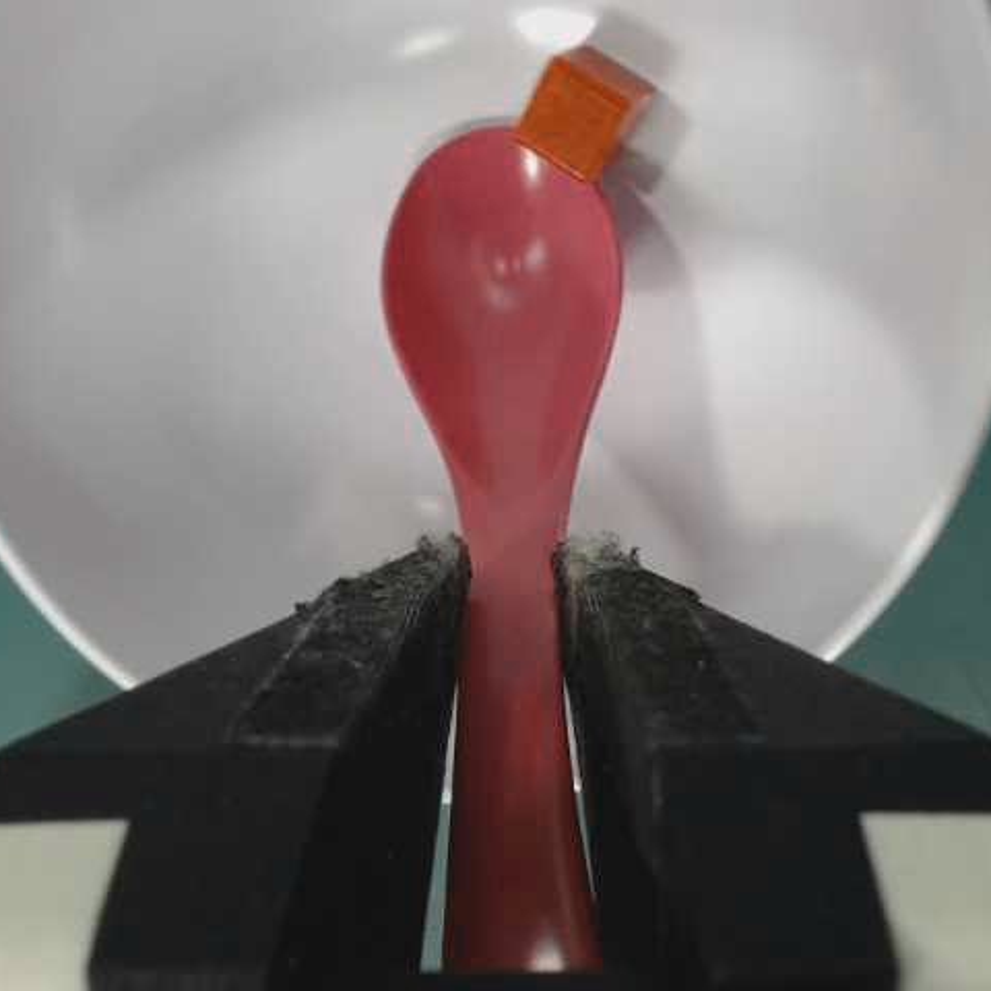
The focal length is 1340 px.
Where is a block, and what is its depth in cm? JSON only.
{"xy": [585, 104], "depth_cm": 18.6}
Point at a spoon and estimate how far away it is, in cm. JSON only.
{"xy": [506, 360], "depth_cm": 17.8}
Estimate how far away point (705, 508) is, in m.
0.209
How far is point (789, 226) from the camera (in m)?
0.207
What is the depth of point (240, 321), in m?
0.234
